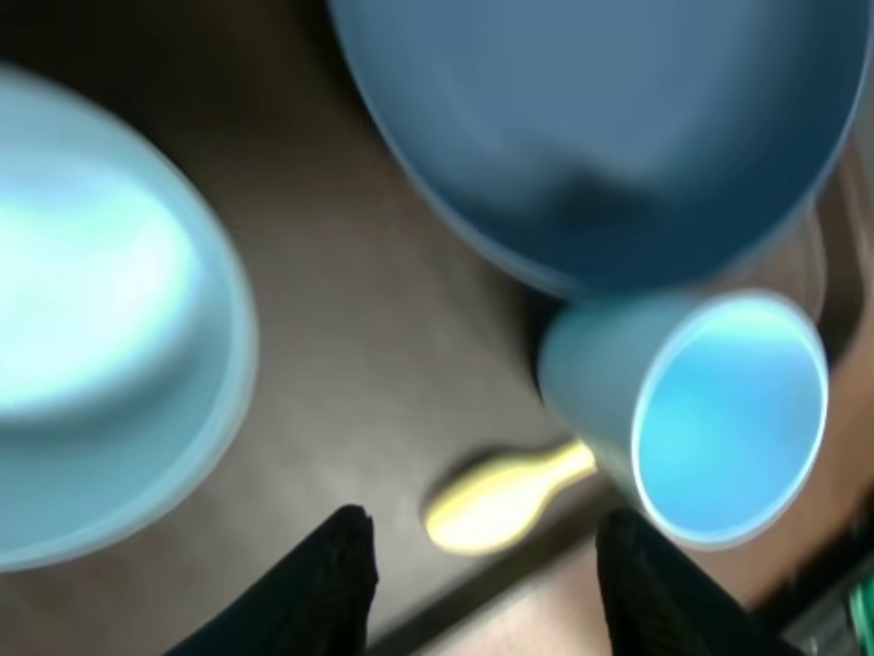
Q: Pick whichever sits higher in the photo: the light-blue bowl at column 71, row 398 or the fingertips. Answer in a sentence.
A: In the photo, the light-blue bowl at column 71, row 398 appears higher than the fingertips.
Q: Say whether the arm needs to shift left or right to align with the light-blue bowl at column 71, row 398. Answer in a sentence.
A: Relative to the gripper, the light-blue bowl at column 71, row 398 is on the left.
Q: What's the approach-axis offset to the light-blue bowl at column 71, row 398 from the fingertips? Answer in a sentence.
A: Counting only the direction the gripper points, the light-blue bowl at column 71, row 398 is ahead of the jaw tips by 9 centimetres.
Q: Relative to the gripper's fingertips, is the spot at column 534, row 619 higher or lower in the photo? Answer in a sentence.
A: The spot at column 534, row 619 is lower in the photo.
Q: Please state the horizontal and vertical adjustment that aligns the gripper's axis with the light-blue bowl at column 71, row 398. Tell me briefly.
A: The gripper should go 13 centimetres left and 3 centimetres down.
